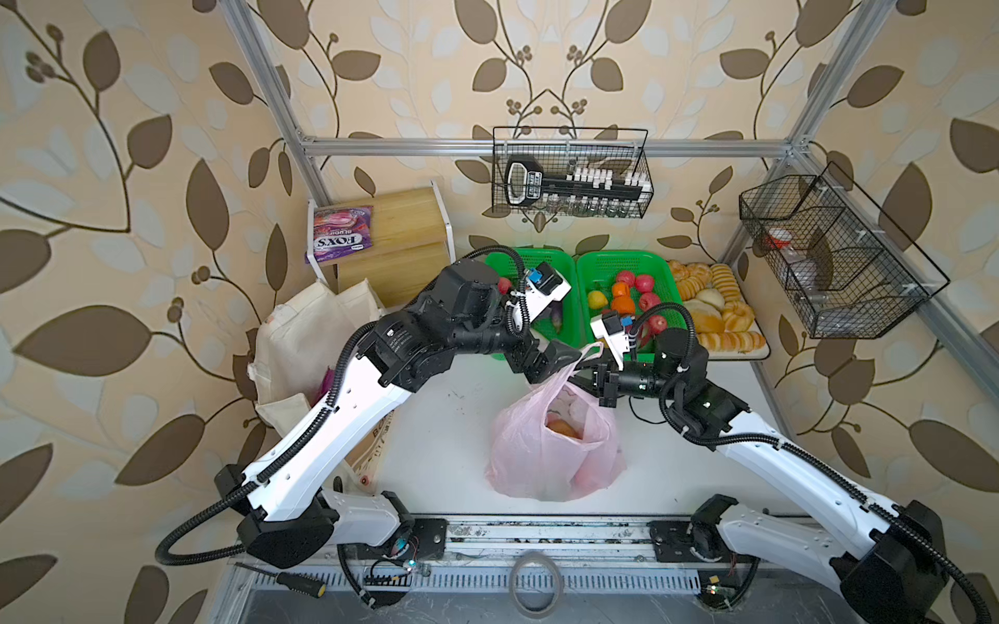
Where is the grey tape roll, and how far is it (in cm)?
(528, 556), 75.0 cm
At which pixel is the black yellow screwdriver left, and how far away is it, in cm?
(298, 583), 69.2 cm
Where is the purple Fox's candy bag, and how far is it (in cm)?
(338, 231), 81.4 cm
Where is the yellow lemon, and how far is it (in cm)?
(597, 300), 109.0 cm
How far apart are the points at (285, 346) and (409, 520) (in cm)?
43.7
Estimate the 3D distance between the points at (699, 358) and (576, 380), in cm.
20.2
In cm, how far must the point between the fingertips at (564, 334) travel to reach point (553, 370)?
7.4
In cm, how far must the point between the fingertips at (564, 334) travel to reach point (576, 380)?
11.2
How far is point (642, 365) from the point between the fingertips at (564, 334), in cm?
14.8
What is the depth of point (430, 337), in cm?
42.4
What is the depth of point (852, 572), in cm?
44.1
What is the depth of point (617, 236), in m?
1.16
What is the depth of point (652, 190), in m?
0.84
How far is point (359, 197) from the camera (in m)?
1.04
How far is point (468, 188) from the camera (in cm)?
101.8
